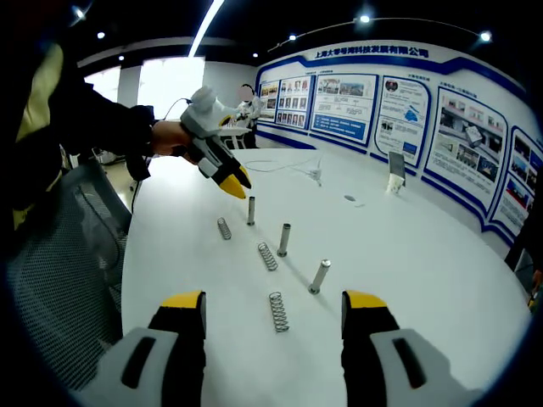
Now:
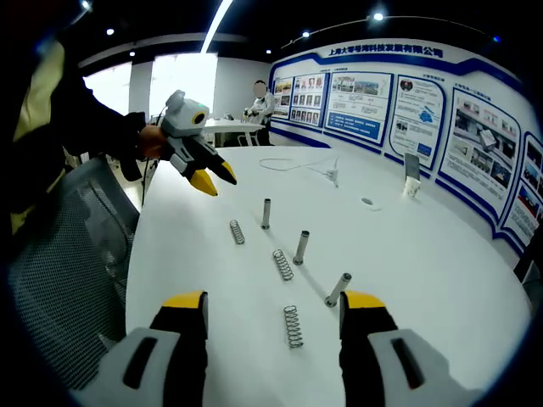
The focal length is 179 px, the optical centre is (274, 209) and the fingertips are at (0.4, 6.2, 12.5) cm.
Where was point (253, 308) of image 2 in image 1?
[240, 296]
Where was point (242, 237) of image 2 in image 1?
[229, 234]
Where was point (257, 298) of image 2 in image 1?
[244, 287]
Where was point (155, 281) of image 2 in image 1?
[149, 278]
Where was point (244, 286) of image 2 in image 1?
[232, 277]
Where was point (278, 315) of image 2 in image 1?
[264, 301]
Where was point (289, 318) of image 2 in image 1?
[275, 304]
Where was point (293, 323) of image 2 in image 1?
[279, 308]
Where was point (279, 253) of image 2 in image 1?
[264, 246]
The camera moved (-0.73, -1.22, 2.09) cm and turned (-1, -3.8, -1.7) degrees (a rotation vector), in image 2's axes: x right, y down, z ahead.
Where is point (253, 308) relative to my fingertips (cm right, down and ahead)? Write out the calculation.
Match in image 1: (240, 296)
Lens distortion: too large to triangulate
Depth ≈ 19.0 cm
Right of the camera ≈ -2.6 cm
Down from the camera ≈ 11.8 cm
Offset = (right, down, depth) − fingertips = (-2.6, 11.8, 19.0) − (0.4, 6.2, 12.5) = (-3.0, 5.6, 6.5) cm
Between the fingers? no
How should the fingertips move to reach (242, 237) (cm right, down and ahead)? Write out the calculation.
Match in image 1: (229, 234)
Lens distortion: small
Without the rotation = (229, 234) rotated by (1, 3.8, 1.7) degrees = (241, 229)
Shift in y = 229 − 237 = -8 px, too small to triangulate
Depth ≈ 29.3 cm
Right of the camera ≈ -5.4 cm
Down from the camera ≈ 4.8 cm
Offset = (right, down, depth) − fingertips = (-5.4, 4.8, 29.3) − (0.4, 6.2, 12.5) = (-5.8, -1.4, 16.8) cm
Between the fingers? no
